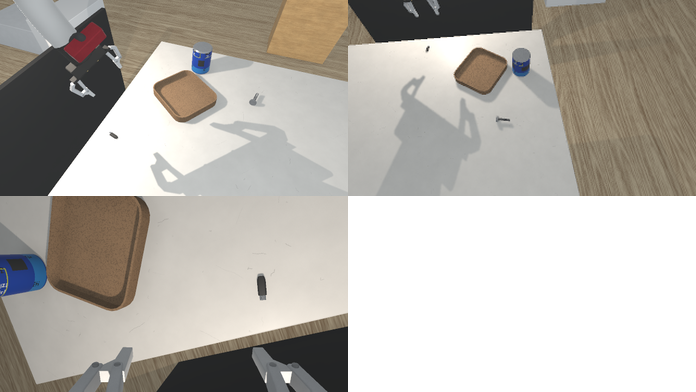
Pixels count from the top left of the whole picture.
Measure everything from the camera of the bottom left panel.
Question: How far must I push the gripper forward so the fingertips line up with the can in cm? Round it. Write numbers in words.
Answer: twenty-four centimetres

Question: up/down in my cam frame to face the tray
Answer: up

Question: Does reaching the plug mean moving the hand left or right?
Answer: right

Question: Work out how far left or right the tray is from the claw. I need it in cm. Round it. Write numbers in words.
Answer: left by sixteen centimetres

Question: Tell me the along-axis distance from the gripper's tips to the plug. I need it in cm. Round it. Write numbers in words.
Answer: sixteen centimetres

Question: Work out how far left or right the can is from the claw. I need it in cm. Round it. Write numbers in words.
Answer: left by twenty-nine centimetres

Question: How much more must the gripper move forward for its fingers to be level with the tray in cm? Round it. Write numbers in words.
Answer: twenty-six centimetres

